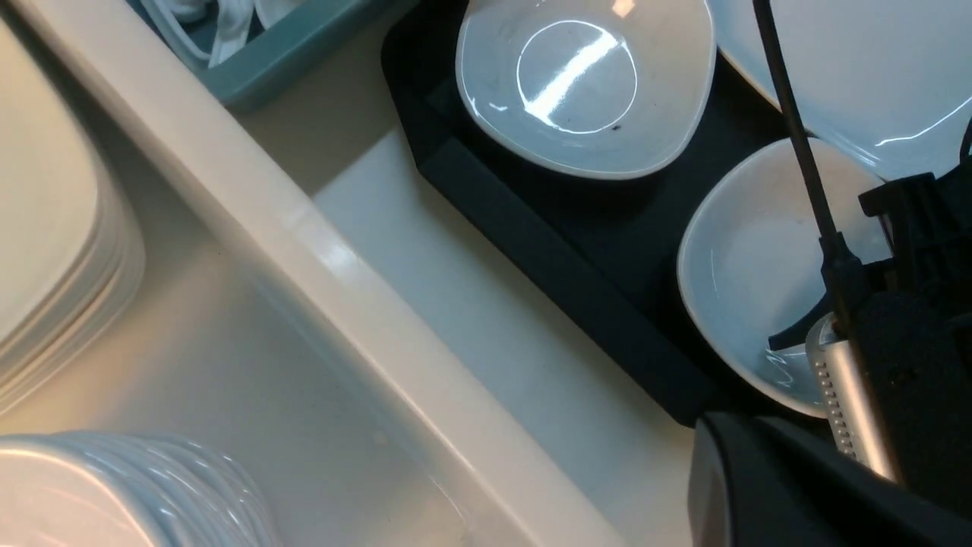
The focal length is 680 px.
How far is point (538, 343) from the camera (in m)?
0.34
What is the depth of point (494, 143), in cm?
35.3
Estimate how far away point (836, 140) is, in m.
0.37
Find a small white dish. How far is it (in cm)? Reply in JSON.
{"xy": [585, 71], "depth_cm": 36.4}
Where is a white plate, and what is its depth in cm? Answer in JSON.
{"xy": [875, 52], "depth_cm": 38.2}
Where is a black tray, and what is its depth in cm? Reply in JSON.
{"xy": [585, 232], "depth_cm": 35.1}
